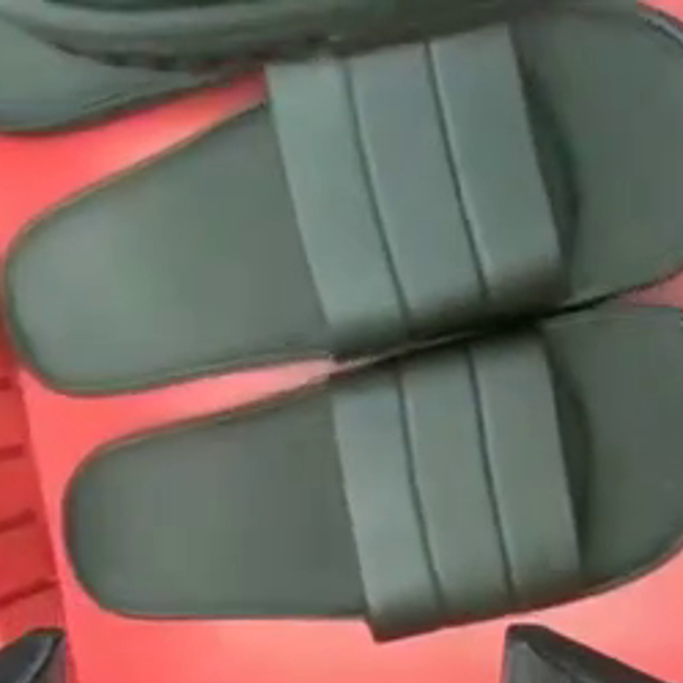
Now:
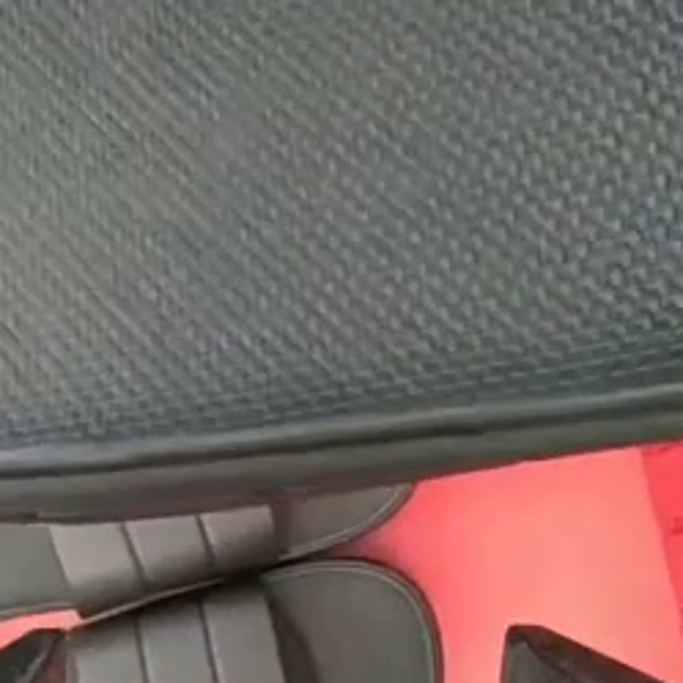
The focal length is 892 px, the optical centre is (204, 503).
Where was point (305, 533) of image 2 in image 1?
[596, 273]
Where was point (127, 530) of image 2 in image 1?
[392, 257]
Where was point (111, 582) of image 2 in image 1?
[373, 325]
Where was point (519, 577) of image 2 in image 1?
out of view
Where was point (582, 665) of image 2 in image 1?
on the gripper
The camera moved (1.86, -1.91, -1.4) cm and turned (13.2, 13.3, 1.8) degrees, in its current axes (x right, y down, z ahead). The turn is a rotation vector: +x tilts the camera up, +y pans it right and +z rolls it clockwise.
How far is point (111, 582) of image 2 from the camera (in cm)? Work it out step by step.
In image 1: (373, 325)
Lens distortion: small
With the camera's turn undone = (373, 325) rotated by (-13.2, -13.3, -1.8) degrees = (160, 533)
Parallax in x = 160 - 111 = 49 px
Pixels from centre = 160 - 204 = -44 px
Depth = (focal length × move right - pixels from centre × move ahead) / parallax = (892 × 1.86 - (-44) × (-1.4)) / 49 = (1659.12 - 61.6) / 49 = 1597.52 / 49 = 32.6 cm
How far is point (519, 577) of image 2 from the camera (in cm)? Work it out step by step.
In image 1: out of view, so can't triangulate
Depth ≈ 35.4 cm
